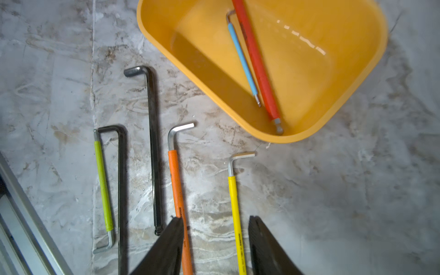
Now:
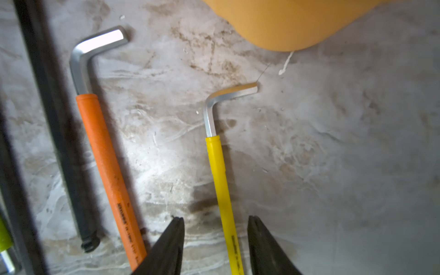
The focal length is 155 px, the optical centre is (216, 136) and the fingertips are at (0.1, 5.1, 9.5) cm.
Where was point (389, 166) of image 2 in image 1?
[328, 203]
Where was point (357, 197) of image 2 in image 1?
[311, 219]
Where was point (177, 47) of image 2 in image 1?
[217, 131]
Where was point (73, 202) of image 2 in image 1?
[156, 204]
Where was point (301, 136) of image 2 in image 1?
[278, 180]
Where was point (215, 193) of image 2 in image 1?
[231, 208]
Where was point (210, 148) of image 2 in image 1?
[230, 182]
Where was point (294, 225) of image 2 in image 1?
[275, 233]
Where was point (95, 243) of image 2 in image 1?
[161, 231]
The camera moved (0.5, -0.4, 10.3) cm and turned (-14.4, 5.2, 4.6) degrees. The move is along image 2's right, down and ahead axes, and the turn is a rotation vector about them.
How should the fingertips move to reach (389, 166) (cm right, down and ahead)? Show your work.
Match in image 1: (328, 203)
Lens distortion: small
With the camera's turn undone = (328, 203) rotated by (14.4, -5.2, -4.6) degrees = (305, 151)
Shift in x = 305 - 389 = -84 px
Pixels from centre = 305 - 216 = 89 px
Depth = (focal length · move right - pixels from centre · move ahead) / shift = (155 · 0.5 - 89 · 10.3) / (-84) = (77.5 - 916.7) / (-84) = -839.2 / (-84) = 10.0 cm
Right of the camera = (x - centre x) · depth / focal length = (389 - 216) · 10.0 / 155 = 11.2 cm
Down from the camera = (y - centre y) · depth / focal length = (166 - 136) · 10.0 / 155 = 1.9 cm
Offset = (right, down, depth) - fingertips = (11.2, 1.9, 10.0) - (0.1, 5.1, 9.5) = (11.1, -3.2, 0.5) cm
Would the fingertips close on that exact spot? no
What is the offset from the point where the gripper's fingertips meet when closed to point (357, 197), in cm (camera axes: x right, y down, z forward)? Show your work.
Match in image 1: (311, 219)
Lens distortion: small
With the camera's turn undone = (311, 219) rotated by (14.4, -5.2, -4.6) degrees = (290, 165)
Shift in x = 290 - 357 = -67 px
Pixels from centre = 290 - 216 = 74 px
Depth = (focal length · move right - pixels from centre · move ahead) / shift = (155 · 0.5 - 74 · 10.3) / (-67) = (77.5 - 762.2) / (-67) = -684.7 / (-67) = 10.2 cm
Right of the camera ≈ 9.3 cm
Down from the camera ≈ 3.7 cm
Offset = (right, down, depth) - fingertips = (9.3, 3.7, 10.2) - (0.1, 5.1, 9.5) = (9.2, -1.4, 0.7) cm
Would the fingertips close on that exact spot? no
